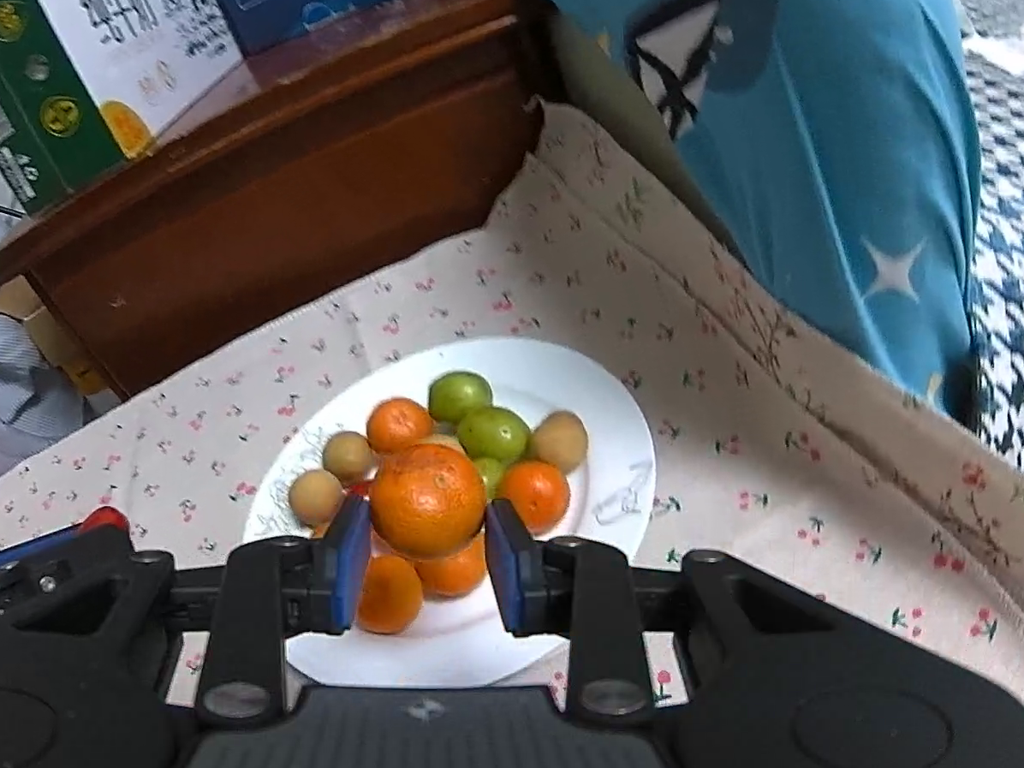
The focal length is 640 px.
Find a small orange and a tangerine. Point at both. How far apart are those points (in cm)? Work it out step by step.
Small orange: at (539, 491), depth ≈ 25.4 cm
Tangerine: at (425, 491), depth ≈ 13.9 cm
Gap in the image plane ≈ 5.3 cm
Depth gap = 25.4 - 13.9 = 11.5 cm
Straight-line distance = √(gap in the image plane² + depth gap²) = √(5.3² + 11.5²) = 12.7 cm
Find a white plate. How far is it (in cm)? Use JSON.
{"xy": [458, 642], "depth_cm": 23.5}
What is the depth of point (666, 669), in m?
0.200
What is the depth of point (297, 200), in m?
0.461
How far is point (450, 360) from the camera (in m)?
0.365
